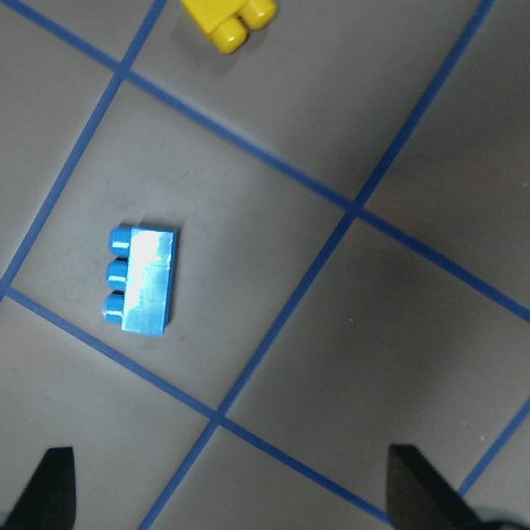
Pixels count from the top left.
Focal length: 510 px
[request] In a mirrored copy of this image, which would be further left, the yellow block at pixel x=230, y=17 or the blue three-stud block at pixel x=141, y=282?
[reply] the yellow block
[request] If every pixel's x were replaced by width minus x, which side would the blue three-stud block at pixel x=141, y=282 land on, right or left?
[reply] right
